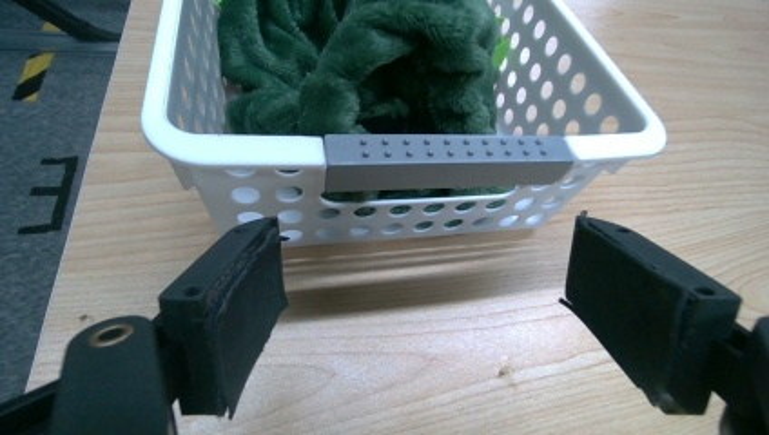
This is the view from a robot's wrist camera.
The distance from the camera to the white perforated basket seen at (570, 100) comes out to 18.0 cm.
Of the dark green plush cloth seen at (343, 66) and the grey handle strip seen at (374, 162), the more distant from the viewpoint is the dark green plush cloth.
The vector from the white perforated basket seen at (570, 100) to the dark green plush cloth seen at (343, 66) has a length of 11.1 cm.
The grey handle strip seen at (374, 162) has a width of 1.6 cm.
